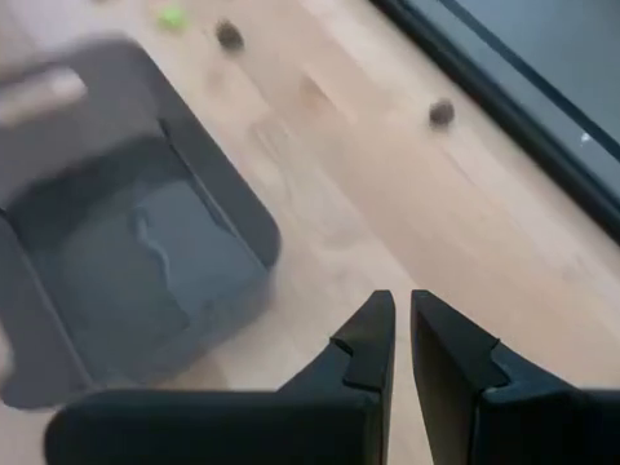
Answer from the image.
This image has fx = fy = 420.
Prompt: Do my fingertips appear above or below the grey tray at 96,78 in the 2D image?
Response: below

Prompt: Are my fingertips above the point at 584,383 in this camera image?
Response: yes

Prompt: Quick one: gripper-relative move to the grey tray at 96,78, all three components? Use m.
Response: 0.185 m to the left / 0.056 m up / 0.199 m forward

